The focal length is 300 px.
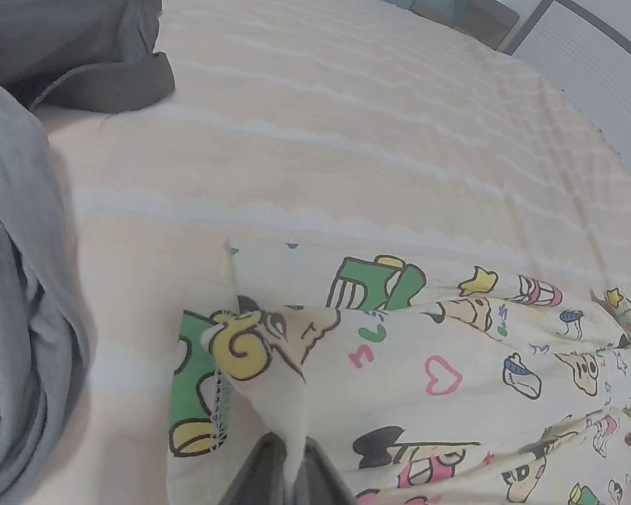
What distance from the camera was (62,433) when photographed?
0.067m

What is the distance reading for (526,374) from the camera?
135 mm

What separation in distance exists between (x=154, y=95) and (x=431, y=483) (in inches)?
9.92

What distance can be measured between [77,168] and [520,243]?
0.328 metres

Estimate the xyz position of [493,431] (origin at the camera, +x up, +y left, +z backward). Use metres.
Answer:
(-0.079, -0.084, -0.110)

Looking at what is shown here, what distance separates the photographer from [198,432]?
76 mm

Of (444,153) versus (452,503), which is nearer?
(452,503)

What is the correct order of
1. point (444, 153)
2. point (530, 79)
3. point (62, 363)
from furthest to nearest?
point (530, 79) > point (444, 153) > point (62, 363)

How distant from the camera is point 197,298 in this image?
91 millimetres

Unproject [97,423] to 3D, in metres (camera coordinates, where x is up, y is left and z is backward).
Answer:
(-0.057, 0.073, -0.074)

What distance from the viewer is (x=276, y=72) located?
241mm

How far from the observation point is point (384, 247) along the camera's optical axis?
0.547ft

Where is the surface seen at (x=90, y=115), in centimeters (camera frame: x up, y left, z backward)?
(8.8, 13.4, -14.3)

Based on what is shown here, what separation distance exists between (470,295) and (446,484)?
0.277ft

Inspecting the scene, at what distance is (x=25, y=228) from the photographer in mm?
69

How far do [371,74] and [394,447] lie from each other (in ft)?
1.177

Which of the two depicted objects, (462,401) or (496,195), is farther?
(496,195)

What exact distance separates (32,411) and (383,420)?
0.120 meters

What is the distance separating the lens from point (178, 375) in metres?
0.081

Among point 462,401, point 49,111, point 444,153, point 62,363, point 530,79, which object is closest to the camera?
point 62,363

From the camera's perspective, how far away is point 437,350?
118 mm

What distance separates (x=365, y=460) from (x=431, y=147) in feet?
0.850

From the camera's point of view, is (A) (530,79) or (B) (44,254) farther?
(A) (530,79)
